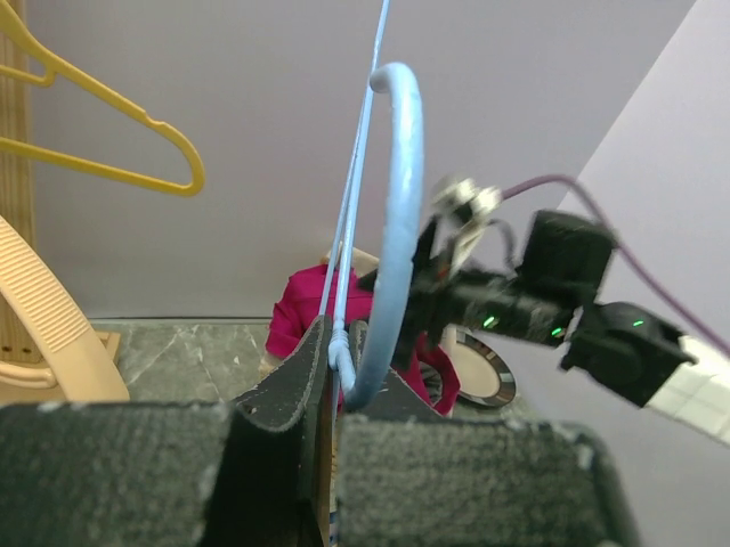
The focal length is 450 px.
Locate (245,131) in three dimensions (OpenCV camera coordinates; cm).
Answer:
(-16.7, -20.6, 63.2)

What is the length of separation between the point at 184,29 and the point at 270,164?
213 millimetres

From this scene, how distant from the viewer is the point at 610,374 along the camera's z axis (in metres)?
0.362

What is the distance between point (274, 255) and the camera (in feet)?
2.609

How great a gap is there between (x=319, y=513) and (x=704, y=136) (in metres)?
0.941

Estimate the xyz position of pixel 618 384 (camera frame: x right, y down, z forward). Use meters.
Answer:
(0.209, 0.089, 0.362)

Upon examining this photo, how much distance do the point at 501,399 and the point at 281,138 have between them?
0.659 metres

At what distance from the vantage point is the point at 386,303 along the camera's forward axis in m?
0.069

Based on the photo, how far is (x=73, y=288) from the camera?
0.687 m

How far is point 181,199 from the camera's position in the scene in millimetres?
663

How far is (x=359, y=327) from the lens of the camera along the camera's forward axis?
13.4cm

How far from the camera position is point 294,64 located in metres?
0.594

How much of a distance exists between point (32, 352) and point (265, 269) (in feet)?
1.185

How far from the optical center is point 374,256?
2.813 ft

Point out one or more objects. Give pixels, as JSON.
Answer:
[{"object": "light blue wire hanger", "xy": [402, 228]}]

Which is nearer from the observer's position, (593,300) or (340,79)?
(593,300)

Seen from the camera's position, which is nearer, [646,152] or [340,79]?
[340,79]

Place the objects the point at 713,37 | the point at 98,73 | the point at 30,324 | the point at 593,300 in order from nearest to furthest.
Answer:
1. the point at 30,324
2. the point at 593,300
3. the point at 98,73
4. the point at 713,37
